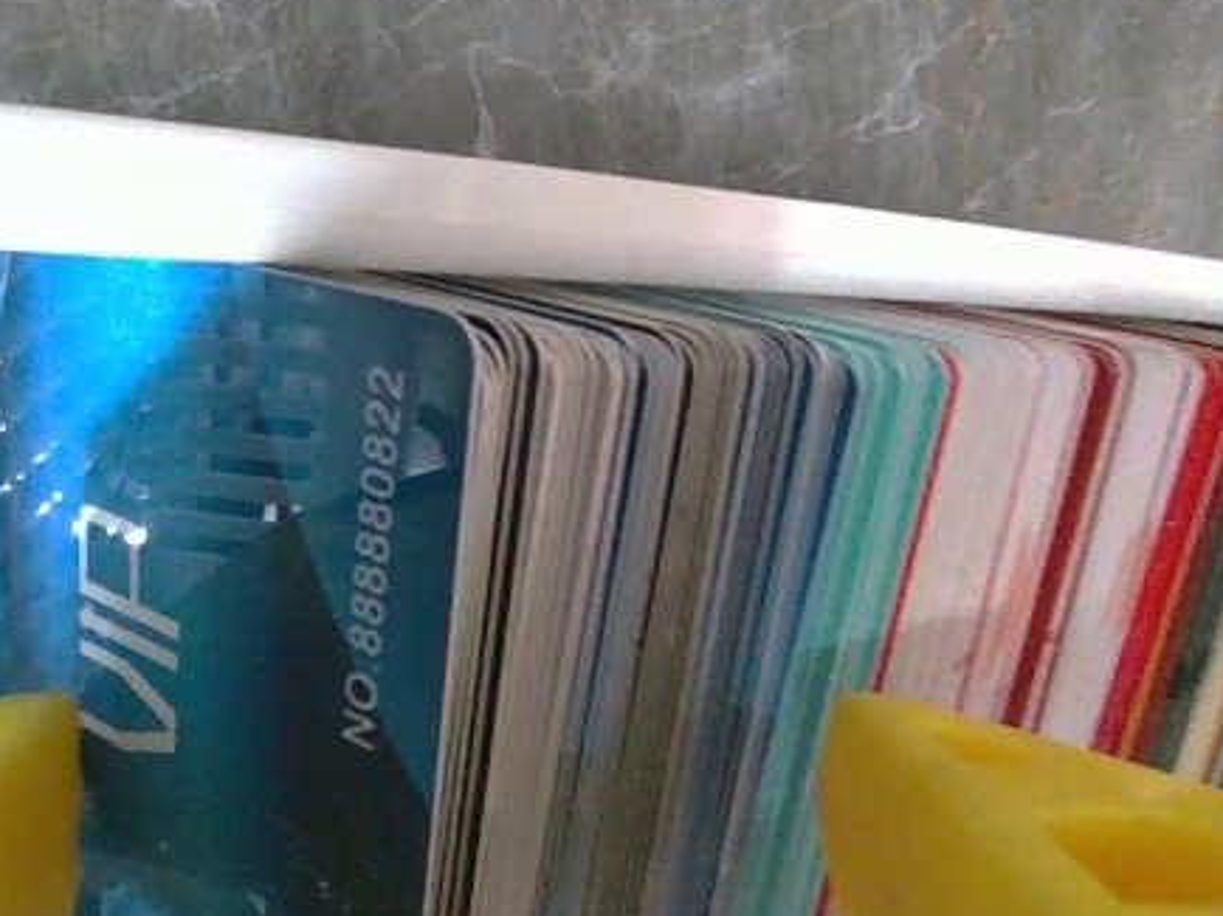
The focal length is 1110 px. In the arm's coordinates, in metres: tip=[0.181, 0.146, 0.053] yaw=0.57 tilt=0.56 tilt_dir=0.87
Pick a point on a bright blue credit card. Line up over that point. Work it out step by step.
Bright blue credit card: pixel (198, 466)
Spot straight below the gripper: (461, 746)
Offset right in the picture: about -0.019 m
Offset up in the picture: about 0.029 m
Picture right, in the arm's axes = (cos(yaw), sin(yaw)) = (cos(0.57), sin(0.57)) = (0.842, 0.540)
Picture up, in the arm's axes = (-sin(yaw), cos(yaw)) = (-0.540, 0.842)
Move = offset right * picture right + offset up * picture up = -0.019 * (0.842, 0.540) + 0.029 * (-0.540, 0.842) = (-0.032, 0.014) m
Goal = tip + move = (0.181, 0.146) + (-0.032, 0.014) = (0.149, 0.160) m
Distance to move = sqrt((-0.032)^2 + 0.014^2) = 0.035 m
Already lined up (within 0.02 m)? 0.035 >= 0.02, so no
